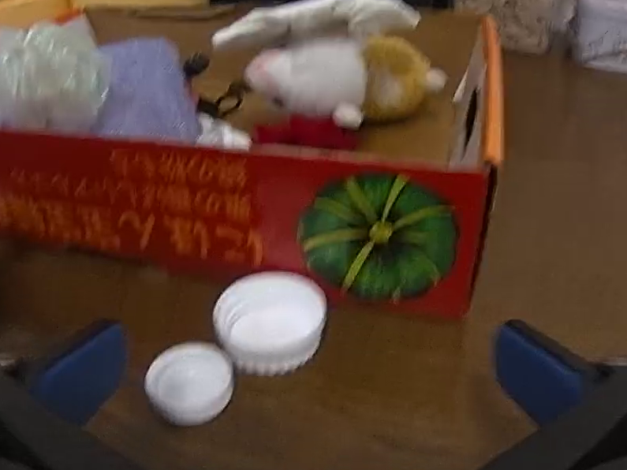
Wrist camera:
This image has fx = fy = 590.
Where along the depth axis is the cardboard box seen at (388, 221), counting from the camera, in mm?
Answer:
Roughly 207 millimetres from the viewpoint.
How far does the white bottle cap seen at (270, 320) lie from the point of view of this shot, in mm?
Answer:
Its depth is about 209 millimetres.
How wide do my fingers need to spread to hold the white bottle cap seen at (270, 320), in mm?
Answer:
The white bottle cap seen at (270, 320): about 40 millimetres.
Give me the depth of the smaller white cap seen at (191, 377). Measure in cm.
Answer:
Maybe 19.2 centimetres.
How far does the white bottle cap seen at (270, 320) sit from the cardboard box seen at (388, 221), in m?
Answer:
About 0.056 metres apart.
